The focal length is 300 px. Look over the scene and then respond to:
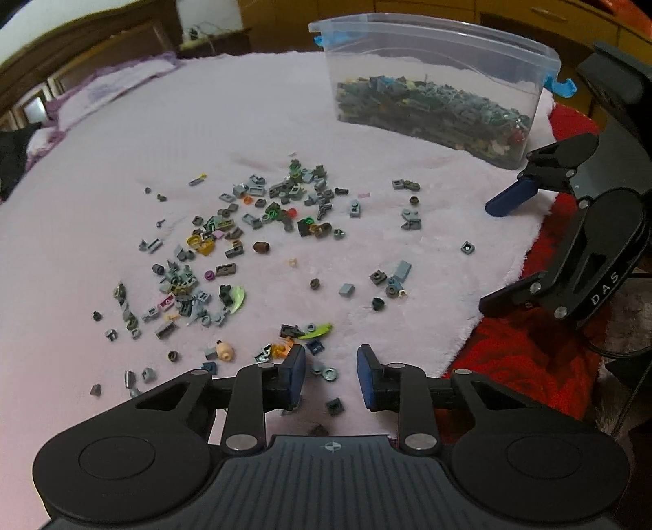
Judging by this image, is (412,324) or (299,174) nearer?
(412,324)

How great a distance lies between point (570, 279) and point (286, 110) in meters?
0.430

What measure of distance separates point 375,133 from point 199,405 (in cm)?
34.6

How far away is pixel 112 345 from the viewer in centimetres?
18.9

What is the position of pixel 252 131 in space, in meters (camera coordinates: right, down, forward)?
(-0.113, -0.203, 0.374)

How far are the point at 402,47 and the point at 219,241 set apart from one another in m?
0.268

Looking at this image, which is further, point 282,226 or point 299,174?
point 299,174

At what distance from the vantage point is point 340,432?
148mm

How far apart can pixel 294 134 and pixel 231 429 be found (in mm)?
362

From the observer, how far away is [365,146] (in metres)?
0.316

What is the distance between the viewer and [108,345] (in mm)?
190

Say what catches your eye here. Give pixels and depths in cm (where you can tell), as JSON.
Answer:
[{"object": "clear plastic tub", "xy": [408, 61]}, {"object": "pink fleece blanket", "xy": [204, 122], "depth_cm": 43.0}, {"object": "dark square tile", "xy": [335, 406], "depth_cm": 15.6}]

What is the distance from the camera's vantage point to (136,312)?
20.7cm

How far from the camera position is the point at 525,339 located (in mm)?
167

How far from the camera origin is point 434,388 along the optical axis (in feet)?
0.321

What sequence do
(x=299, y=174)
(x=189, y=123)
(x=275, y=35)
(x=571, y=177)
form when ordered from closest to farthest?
(x=571, y=177) → (x=299, y=174) → (x=189, y=123) → (x=275, y=35)

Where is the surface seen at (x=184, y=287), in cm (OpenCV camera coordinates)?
(-11.3, 0.6, 21.2)

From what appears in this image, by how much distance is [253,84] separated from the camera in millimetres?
551
